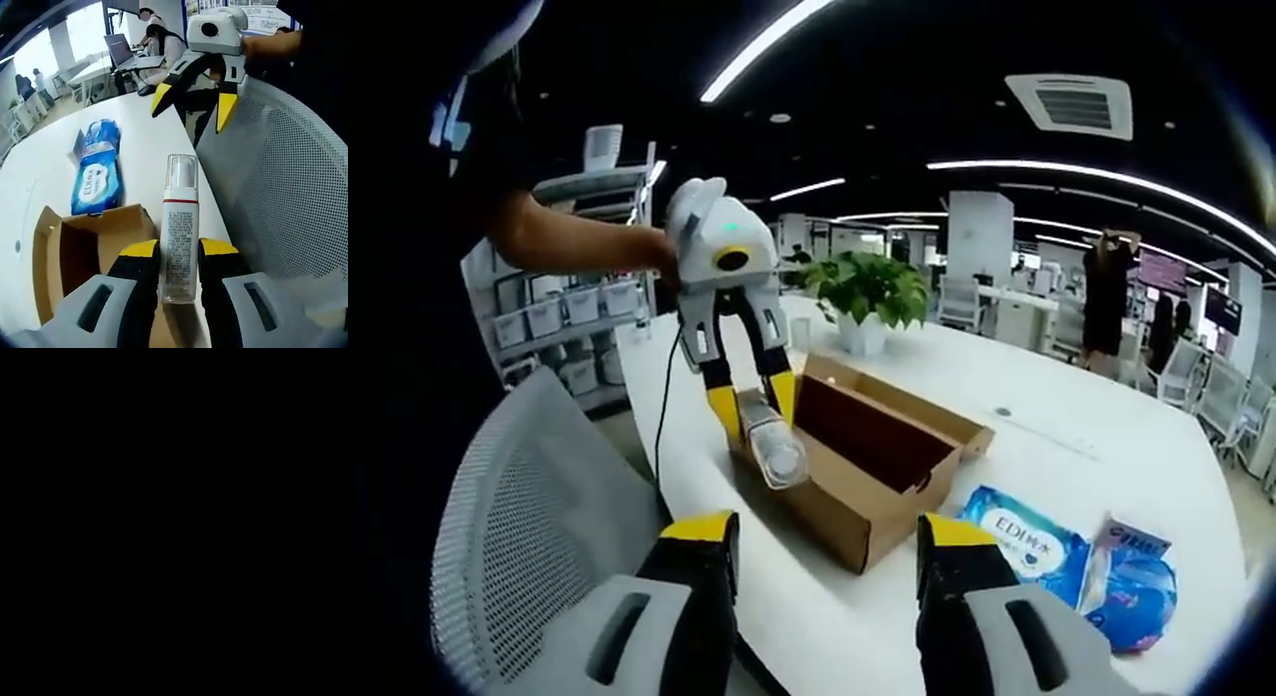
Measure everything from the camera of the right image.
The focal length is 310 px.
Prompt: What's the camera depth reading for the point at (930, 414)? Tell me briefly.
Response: Looking through the camera, the point at (930, 414) is about 506 mm away.

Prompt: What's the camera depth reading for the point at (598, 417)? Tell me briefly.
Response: Looking through the camera, the point at (598, 417) is about 2007 mm away.

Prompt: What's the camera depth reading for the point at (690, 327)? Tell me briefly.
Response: Looking through the camera, the point at (690, 327) is about 223 mm away.

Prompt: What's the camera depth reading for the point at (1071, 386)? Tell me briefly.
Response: Looking through the camera, the point at (1071, 386) is about 684 mm away.

